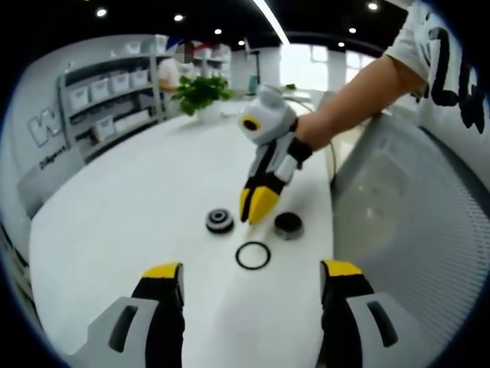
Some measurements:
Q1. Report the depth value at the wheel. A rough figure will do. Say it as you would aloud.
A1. twenty-three centimetres

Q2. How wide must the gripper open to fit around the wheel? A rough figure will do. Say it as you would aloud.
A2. four centimetres

